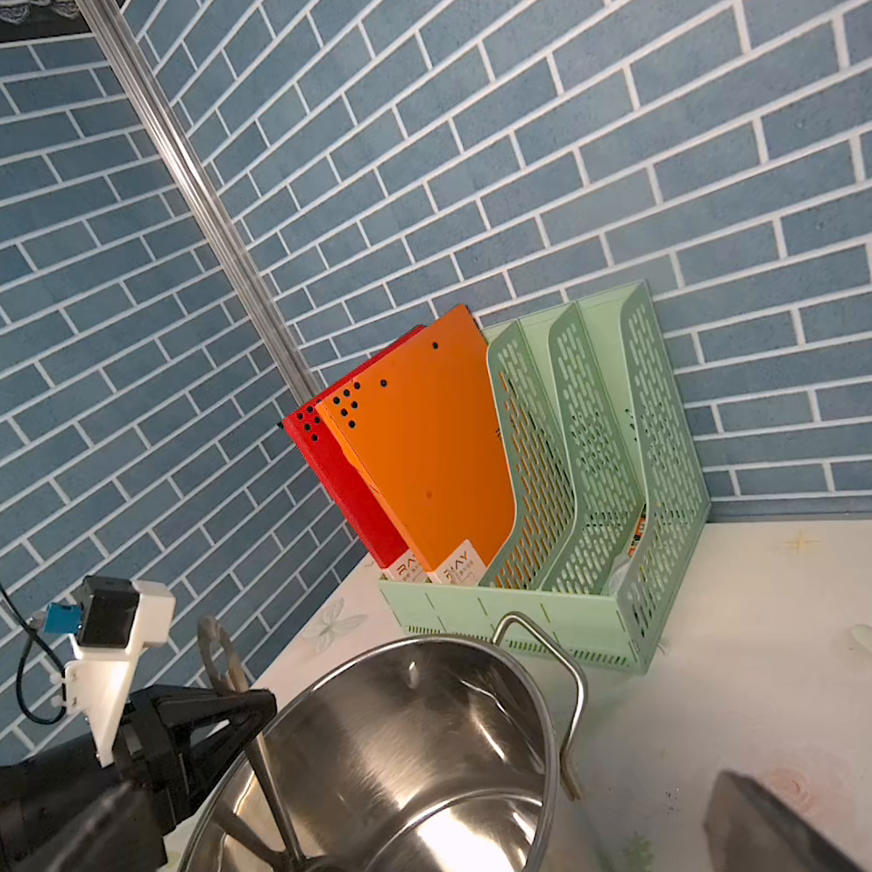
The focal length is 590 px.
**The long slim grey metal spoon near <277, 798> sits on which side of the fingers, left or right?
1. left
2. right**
1. left

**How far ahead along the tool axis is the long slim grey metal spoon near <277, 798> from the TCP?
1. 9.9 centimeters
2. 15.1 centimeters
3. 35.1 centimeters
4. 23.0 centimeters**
4. 23.0 centimeters

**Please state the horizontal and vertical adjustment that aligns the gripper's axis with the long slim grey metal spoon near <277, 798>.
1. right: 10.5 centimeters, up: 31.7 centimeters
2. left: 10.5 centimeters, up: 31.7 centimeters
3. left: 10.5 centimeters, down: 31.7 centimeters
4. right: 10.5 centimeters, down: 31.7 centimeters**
3. left: 10.5 centimeters, down: 31.7 centimeters

